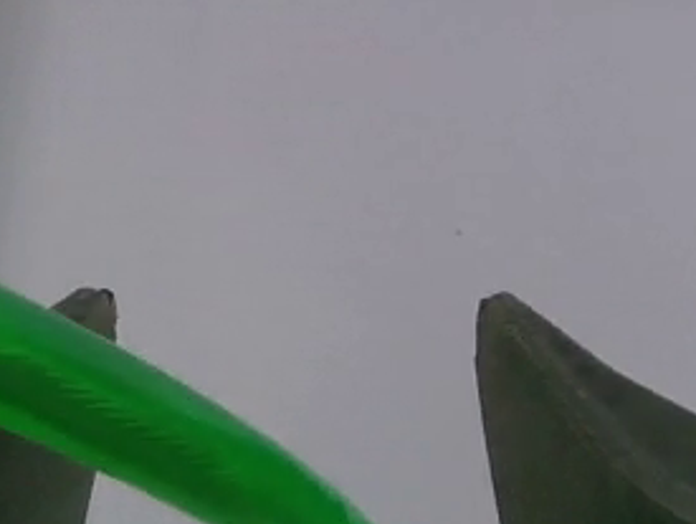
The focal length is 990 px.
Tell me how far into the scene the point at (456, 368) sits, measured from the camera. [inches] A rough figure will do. around 29 in
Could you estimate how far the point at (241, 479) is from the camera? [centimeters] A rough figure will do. around 11 cm
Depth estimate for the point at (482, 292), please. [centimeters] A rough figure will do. around 73 cm
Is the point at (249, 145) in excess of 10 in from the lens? yep
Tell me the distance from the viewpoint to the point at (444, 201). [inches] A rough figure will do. around 29 in
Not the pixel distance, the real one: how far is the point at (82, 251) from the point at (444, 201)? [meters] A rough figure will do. around 0.28 m
